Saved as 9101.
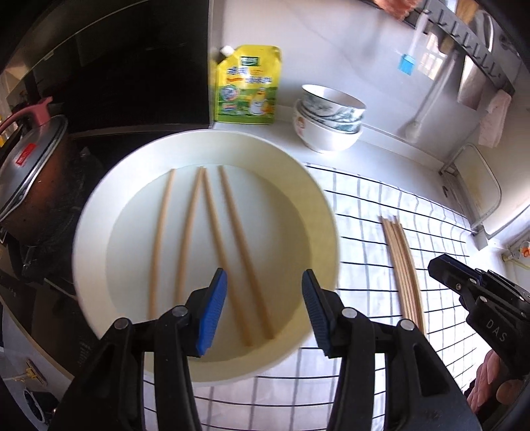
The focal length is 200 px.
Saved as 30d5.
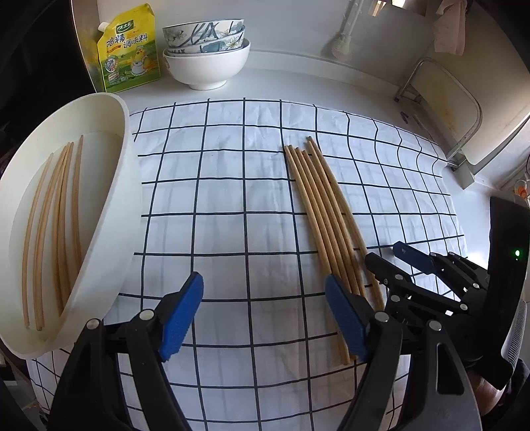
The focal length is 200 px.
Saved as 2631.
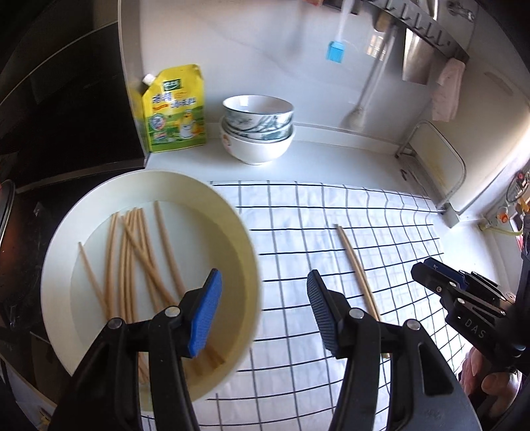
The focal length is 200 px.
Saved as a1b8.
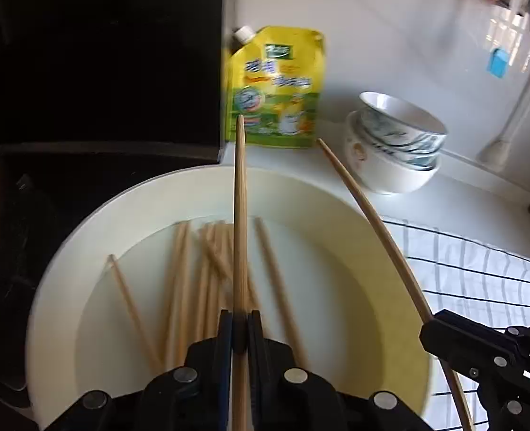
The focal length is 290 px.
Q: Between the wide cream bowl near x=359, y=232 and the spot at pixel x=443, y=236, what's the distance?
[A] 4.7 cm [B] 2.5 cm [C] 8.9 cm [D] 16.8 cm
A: D
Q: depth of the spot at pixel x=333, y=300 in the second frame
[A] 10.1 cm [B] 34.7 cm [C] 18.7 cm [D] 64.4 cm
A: A
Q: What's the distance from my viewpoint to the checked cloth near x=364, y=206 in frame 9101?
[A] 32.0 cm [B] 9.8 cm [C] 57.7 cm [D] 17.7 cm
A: A
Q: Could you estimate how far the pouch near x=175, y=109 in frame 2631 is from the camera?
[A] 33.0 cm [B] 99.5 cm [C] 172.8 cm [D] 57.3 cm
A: A
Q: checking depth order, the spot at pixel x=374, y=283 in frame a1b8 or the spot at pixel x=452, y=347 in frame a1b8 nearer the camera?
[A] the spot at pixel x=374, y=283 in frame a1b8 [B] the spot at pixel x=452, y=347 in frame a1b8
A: B
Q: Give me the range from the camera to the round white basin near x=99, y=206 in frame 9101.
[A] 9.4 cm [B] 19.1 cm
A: B
